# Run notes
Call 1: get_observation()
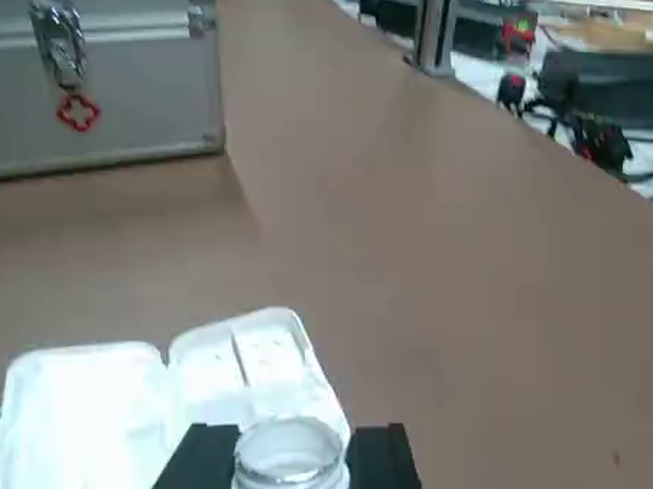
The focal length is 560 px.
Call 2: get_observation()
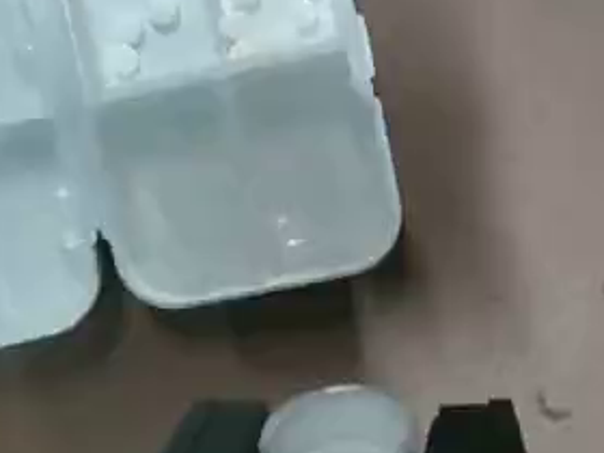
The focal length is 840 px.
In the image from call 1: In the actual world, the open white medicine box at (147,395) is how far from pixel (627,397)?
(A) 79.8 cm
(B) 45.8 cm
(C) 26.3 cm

C

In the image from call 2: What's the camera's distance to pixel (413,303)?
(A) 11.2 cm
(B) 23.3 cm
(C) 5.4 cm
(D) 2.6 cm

B

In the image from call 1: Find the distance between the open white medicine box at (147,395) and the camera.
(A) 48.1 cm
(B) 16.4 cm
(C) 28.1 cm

C

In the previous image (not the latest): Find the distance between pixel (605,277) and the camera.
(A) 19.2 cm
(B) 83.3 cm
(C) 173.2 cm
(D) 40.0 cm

D

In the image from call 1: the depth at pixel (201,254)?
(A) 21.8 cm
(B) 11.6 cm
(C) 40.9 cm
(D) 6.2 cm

C

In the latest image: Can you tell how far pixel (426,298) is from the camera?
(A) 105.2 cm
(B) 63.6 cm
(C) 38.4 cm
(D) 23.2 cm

D

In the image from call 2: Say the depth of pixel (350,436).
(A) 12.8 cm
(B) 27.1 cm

A

